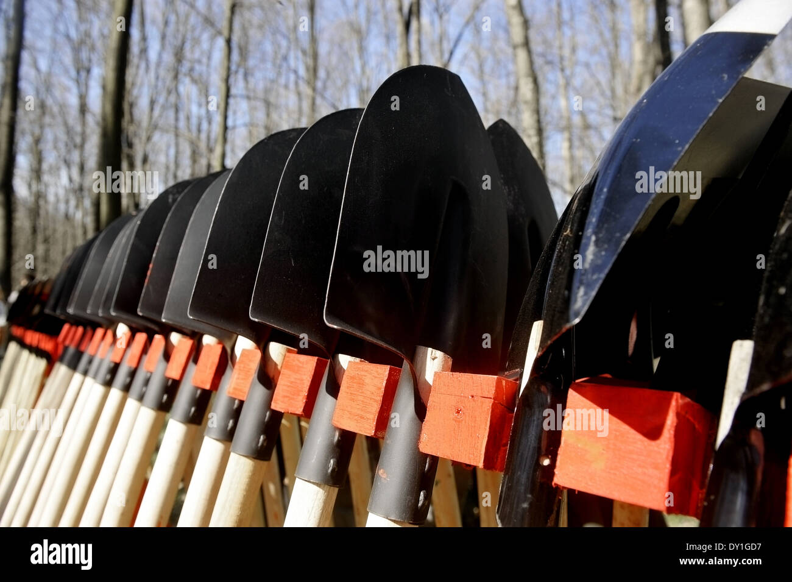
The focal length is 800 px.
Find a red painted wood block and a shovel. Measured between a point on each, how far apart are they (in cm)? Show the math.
Red painted wood block: pixel (634, 445), depth ≈ 53.8 cm
Shovel: pixel (435, 230), depth ≈ 76.1 cm
Gap across the image ≈ 20.3 cm
Depth gap = 76.1 − 53.8 = 22.3 cm
Distance = √(gap across the image² + depth gap²) = √(20.3² + 22.3²) = 30.2 cm
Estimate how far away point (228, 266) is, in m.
0.914
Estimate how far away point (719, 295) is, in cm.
59.6
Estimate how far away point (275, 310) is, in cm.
77.7
